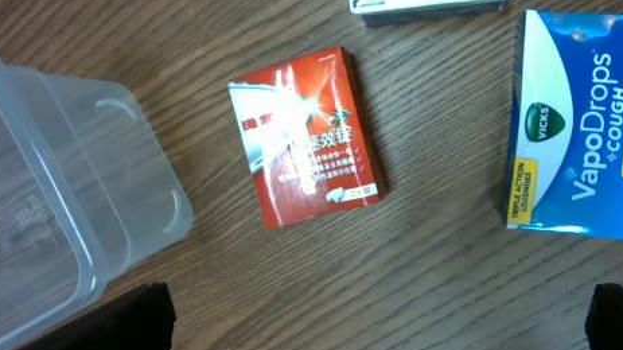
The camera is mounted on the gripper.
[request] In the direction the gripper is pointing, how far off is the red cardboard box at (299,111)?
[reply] About 152 millimeters along the axis.
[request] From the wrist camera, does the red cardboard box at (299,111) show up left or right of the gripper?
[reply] Left, that's it.
